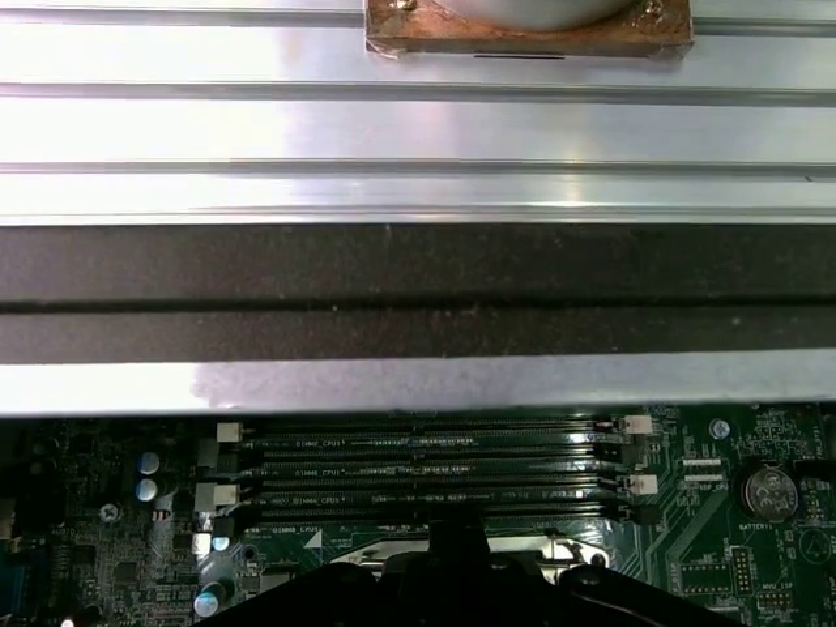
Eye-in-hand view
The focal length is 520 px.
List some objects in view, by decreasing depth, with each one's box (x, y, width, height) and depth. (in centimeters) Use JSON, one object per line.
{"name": "copper block", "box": [366, 0, 328, 57], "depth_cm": 24.3}
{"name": "green motherboard", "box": [0, 405, 836, 222], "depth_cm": 19.4}

